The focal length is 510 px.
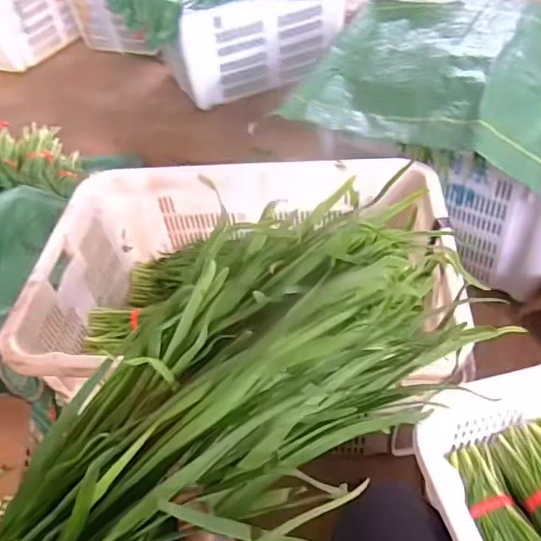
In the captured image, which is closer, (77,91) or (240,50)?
(240,50)

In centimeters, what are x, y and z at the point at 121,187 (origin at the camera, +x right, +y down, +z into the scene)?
(-29.3, -16.1, 103.5)

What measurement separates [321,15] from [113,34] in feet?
2.88

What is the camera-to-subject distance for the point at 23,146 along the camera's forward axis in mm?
1524

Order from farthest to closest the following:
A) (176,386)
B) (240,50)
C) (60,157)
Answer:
(240,50) → (60,157) → (176,386)

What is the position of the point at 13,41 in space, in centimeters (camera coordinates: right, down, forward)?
(-104.2, -92.3, 218.6)

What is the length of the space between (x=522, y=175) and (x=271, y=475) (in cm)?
75.7

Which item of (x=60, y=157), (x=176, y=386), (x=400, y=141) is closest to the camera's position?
(x=176, y=386)

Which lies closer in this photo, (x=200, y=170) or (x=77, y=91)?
(x=200, y=170)

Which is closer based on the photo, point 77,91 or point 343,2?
point 343,2

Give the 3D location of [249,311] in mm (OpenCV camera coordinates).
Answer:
(-14, 28, 342)

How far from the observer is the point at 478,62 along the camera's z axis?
0.99 meters

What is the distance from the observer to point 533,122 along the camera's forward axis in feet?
3.02

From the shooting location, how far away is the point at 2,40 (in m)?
2.14

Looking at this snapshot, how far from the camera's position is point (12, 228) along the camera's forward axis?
1.08m

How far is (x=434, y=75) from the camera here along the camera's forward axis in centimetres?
102.1

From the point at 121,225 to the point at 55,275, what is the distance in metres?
0.24

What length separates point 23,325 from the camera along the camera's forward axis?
767 millimetres

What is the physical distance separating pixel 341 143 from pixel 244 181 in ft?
1.00

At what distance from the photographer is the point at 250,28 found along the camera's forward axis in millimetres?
1774

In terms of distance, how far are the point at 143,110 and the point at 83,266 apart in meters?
1.06

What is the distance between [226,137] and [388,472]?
1.52m

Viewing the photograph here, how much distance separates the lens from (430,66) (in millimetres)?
1038
